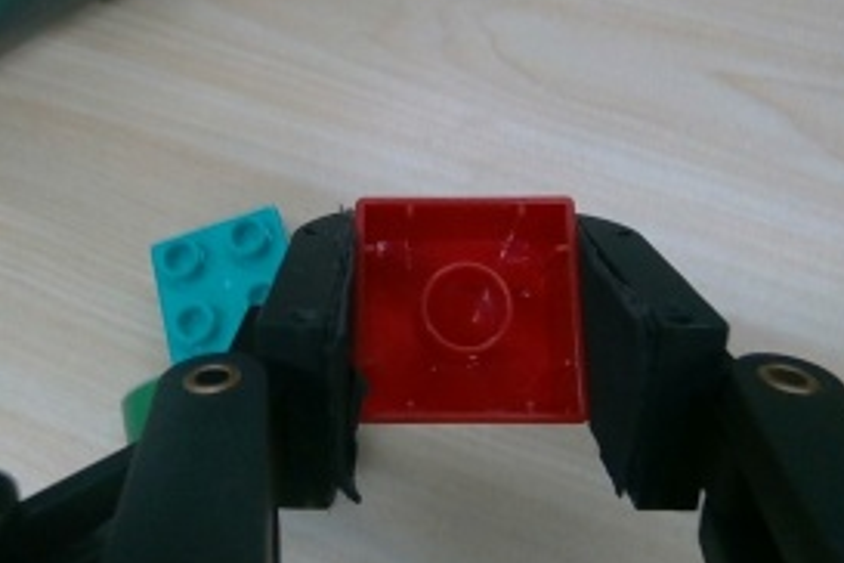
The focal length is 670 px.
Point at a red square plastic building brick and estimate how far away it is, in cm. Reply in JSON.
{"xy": [468, 310], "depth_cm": 9.6}
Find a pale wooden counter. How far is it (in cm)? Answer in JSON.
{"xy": [752, 51], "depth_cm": 19.2}
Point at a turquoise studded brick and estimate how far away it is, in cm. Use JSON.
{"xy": [214, 276], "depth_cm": 15.4}
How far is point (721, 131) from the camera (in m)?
0.182
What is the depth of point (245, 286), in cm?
15.1
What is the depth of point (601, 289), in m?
0.086
